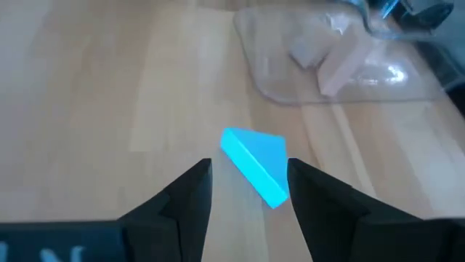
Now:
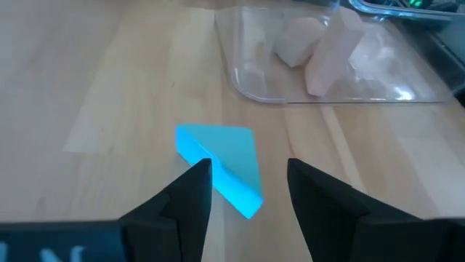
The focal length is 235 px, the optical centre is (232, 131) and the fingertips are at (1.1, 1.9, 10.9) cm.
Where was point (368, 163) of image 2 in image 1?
[372, 155]
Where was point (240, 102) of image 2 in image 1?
[264, 102]
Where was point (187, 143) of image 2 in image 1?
[231, 143]
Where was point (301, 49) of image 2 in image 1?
[315, 53]
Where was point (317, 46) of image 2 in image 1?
[330, 52]
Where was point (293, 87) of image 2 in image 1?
[307, 88]
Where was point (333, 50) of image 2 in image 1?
[346, 59]
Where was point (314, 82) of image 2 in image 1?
[327, 85]
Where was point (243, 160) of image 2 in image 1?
[273, 159]
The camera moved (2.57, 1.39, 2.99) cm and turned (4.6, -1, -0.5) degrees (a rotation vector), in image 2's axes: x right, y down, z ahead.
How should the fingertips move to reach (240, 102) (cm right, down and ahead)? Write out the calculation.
Match in image 1: (264, 102)
Lens distortion: small
Without the rotation = (264, 102) rotated by (-4.6, 1, 0.5) degrees = (268, 121)
Parallax in x = 268 - 240 = 28 px
Pixels from centre = 268 - 232 = 36 px
Depth = (focal length × move right - pixels from centre × move ahead) / parallax = (235 × 2.57 - 36 × 2.99) / 28 = (603.95 - 107.64) / 28 = 496.31 / 28 = 17.7 cm
Right of the camera = (x - centre x) × depth / focal length = (240 - 232) × 17.7 / 235 = 0.6 cm
Down from the camera = (y - centre y) × depth / focal length = (102 - 131) × 17.7 / 235 = -2.2 cm
From the fingertips = (right, down, depth) - fingertips = (0.6, -2.2, 17.7) - (1.1, 1.9, 10.9) = (-0.5, -4.1, 6.8) cm
Would closing now pinch that exact spot? no
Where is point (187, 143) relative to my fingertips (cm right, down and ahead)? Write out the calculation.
Match in image 1: (231, 143)
Lens distortion: small
Without the rotation = (231, 143) rotated by (-4.6, 1, 0.5) degrees = (235, 162)
Parallax in x = 235 - 187 = 48 px
Pixels from centre = 235 - 232 = 3 px
Depth = (focal length × move right - pixels from centre × move ahead) / parallax = (235 × 2.57 - 3 × 2.99) / 48 = (603.95 - 8.97) / 48 = 594.98 / 48 = 12.4 cm
Right of the camera = (x - centre x) × depth / focal length = (187 - 232) × 12.4 / 235 = -2.4 cm
Down from the camera = (y - centre y) × depth / focal length = (143 - 131) × 12.4 / 235 = 0.6 cm
From the fingertips = (right, down, depth) - fingertips = (-2.4, 0.6, 12.4) - (1.1, 1.9, 10.9) = (-3.5, -1.3, 1.5) cm
Would closing now pinch that exact spot? no
